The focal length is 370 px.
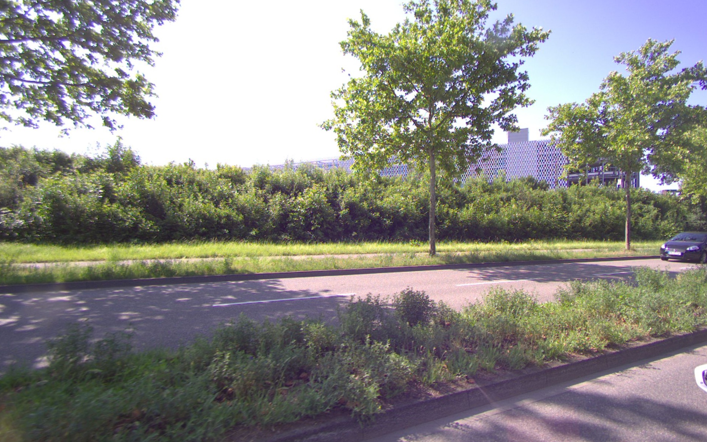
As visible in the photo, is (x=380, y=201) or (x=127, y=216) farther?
(x=380, y=201)

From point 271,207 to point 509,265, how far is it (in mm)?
15683

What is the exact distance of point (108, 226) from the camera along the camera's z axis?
19190 mm

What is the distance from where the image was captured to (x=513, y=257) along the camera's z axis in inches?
592

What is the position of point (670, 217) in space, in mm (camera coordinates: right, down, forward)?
(41983, -483, 48368)

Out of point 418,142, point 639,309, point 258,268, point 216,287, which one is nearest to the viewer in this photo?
point 639,309

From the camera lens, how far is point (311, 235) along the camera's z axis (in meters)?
24.2

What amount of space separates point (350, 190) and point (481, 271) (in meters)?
17.6

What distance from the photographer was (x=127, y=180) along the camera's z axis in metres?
21.2

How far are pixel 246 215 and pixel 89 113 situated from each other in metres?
12.0

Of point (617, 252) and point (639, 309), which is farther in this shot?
point (617, 252)

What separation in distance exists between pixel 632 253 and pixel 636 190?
4255cm

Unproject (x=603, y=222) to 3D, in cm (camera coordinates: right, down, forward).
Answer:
(2672, 20, 3908)

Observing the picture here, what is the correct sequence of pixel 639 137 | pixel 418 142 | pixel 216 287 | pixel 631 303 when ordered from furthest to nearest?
pixel 639 137 → pixel 418 142 → pixel 216 287 → pixel 631 303

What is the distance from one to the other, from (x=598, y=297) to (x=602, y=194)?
45.6 meters

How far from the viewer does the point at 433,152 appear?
587 inches

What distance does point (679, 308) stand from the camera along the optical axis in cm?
549

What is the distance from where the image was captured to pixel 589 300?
5291mm

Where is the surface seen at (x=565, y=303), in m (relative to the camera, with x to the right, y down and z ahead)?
(3.29, 1.23, 5.66)

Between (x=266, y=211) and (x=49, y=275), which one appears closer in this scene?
(x=49, y=275)

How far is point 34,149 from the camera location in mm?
24082

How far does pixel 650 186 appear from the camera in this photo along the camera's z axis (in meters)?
50.4

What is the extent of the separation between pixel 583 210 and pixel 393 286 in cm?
3993
